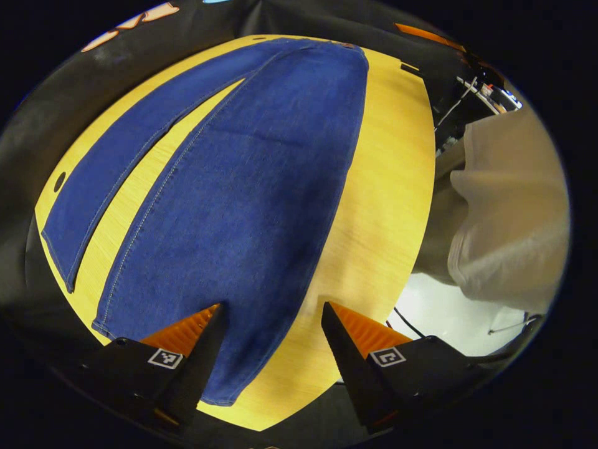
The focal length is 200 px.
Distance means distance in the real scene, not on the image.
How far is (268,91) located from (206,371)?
324 mm

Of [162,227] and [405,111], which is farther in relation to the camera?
[405,111]

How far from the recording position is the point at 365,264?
165 mm

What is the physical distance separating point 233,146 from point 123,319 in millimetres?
236

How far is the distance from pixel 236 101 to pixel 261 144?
96mm

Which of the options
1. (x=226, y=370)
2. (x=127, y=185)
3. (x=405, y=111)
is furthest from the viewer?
(x=405, y=111)

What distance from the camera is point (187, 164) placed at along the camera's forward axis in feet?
0.566

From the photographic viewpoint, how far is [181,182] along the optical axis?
0.167 meters

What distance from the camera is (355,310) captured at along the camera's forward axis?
0.509 feet

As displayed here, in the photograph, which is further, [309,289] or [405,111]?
[405,111]

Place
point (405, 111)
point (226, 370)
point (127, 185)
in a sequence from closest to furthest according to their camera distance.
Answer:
point (226, 370) < point (127, 185) < point (405, 111)

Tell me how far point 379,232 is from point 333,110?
17.3 centimetres

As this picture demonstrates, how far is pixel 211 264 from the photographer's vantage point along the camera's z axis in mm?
150

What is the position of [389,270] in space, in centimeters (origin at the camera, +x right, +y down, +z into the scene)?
(8.4, 4.6, 16.5)

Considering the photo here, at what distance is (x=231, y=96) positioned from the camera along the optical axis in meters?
0.200

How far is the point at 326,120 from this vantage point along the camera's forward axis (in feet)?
0.660

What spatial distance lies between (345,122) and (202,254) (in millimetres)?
220

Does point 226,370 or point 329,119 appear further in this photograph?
point 329,119

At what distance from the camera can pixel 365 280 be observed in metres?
0.162

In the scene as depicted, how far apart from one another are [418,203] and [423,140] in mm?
115

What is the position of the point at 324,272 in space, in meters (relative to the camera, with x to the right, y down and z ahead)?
(0.022, 0.045, 0.161)

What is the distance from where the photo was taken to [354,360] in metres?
0.075

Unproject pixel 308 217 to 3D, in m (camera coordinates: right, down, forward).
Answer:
(0.008, -0.006, 0.171)
